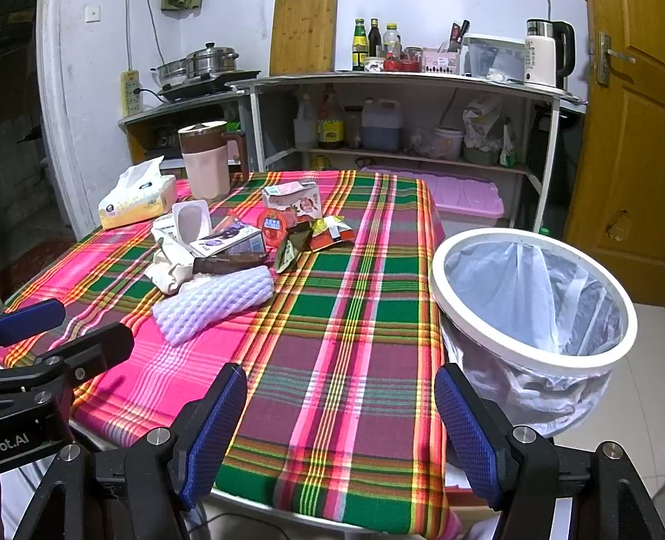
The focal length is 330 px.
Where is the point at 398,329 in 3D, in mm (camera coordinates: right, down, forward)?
(55, 50, 268)

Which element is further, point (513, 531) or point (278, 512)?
point (278, 512)

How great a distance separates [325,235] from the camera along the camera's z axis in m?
0.382

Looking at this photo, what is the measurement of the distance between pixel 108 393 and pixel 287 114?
136.3 cm

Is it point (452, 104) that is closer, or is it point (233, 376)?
point (233, 376)

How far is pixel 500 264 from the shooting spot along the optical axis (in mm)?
399

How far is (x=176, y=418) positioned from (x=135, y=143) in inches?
65.79

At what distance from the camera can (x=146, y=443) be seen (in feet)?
0.226

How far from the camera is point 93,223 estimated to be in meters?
1.231

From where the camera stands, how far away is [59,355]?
0.320ft

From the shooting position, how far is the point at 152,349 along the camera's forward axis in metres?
0.257

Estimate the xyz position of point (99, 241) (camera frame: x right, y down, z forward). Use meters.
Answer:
(-0.403, -0.054, 0.467)

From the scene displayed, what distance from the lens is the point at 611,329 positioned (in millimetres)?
271

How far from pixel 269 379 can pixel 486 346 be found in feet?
0.560

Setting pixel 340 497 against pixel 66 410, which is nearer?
pixel 66 410

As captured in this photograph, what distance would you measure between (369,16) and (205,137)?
3.744 feet

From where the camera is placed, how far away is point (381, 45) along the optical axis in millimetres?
1136

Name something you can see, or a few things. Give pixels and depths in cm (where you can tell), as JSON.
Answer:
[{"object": "white-rimmed bin", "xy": [534, 301], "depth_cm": 39.4}, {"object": "white foam net sleeve", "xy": [215, 304]}]
